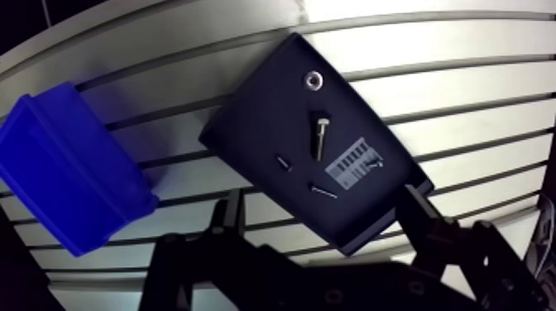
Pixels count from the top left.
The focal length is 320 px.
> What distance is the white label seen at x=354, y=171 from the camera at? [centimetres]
Approximately 31.4 centimetres.
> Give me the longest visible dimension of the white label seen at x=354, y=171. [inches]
I make the white label seen at x=354, y=171 about 2.0 inches.
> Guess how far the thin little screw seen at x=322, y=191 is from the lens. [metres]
Somewhere near 0.320 metres.
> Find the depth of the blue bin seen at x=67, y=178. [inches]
It's about 12.8 inches away.
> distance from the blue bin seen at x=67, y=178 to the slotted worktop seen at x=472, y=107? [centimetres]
Estimated: 47.0 centimetres.
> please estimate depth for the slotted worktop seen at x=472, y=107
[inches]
It's 11.5 inches away.
